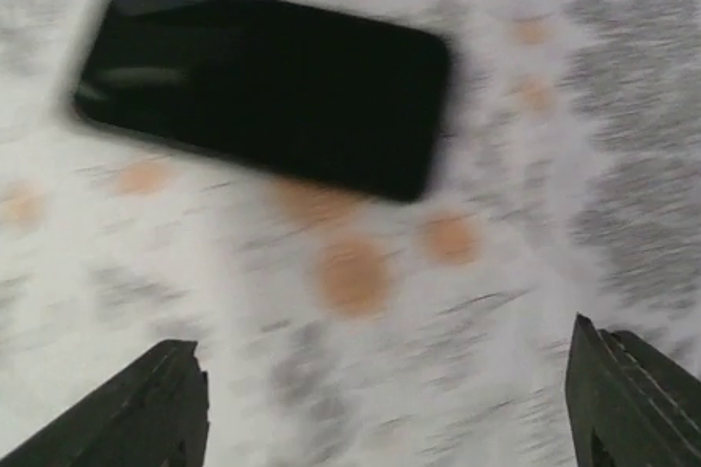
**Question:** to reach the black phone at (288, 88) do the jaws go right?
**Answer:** No.

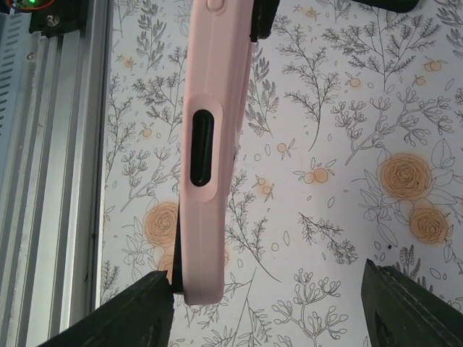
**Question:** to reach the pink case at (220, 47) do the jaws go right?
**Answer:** No.

